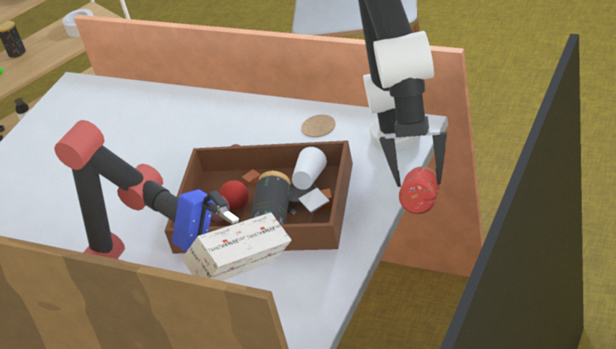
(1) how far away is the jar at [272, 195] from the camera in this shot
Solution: About 2.40 m
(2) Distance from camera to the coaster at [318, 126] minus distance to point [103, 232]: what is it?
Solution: About 0.45 m
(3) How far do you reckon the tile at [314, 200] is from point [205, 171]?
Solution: About 0.36 m
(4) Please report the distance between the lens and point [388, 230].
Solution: About 2.38 m
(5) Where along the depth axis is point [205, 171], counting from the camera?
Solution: About 2.66 m
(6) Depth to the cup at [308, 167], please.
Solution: About 2.46 m
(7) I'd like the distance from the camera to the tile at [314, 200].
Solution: About 2.44 m
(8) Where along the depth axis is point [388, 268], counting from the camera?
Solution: About 3.31 m
